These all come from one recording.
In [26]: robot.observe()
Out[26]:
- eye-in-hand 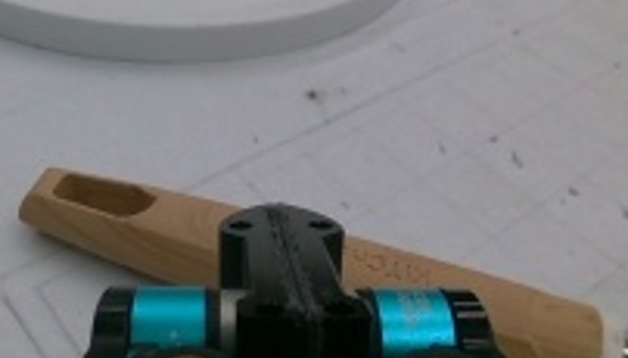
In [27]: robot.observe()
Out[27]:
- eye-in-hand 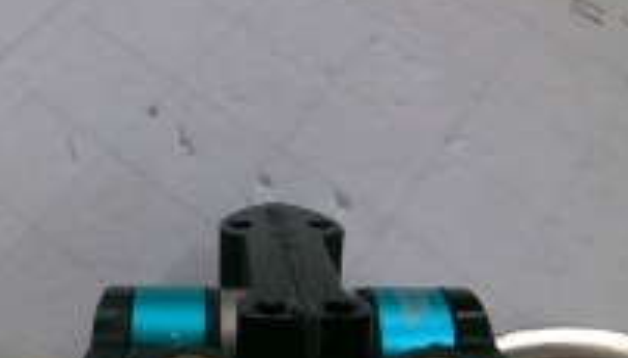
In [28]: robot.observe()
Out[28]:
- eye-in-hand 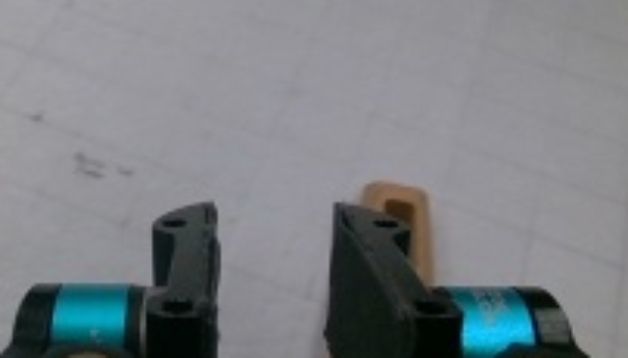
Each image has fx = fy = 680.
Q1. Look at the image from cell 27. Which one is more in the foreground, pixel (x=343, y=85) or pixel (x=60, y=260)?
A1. pixel (x=60, y=260)

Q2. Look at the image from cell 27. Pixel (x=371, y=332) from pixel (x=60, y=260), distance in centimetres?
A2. 5.5

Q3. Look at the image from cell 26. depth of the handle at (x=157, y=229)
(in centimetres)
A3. 13.4

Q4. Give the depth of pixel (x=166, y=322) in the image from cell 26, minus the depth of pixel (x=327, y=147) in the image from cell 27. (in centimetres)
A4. -4.9

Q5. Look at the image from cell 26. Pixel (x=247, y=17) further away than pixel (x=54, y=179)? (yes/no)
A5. yes

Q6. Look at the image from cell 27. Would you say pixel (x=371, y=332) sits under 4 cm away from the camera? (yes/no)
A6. no

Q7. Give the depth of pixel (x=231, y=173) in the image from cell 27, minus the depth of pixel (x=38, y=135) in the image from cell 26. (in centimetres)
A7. -4.5

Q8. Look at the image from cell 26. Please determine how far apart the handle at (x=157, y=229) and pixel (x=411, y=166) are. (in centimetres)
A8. 7.6

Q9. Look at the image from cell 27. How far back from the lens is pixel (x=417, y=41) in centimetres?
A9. 14.3

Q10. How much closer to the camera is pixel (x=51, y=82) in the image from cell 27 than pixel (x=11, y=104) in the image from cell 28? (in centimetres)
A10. 4.9

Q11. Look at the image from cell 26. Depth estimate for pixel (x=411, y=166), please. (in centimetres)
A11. 18.4

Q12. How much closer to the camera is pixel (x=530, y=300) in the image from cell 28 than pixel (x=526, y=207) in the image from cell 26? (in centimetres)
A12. 9.3

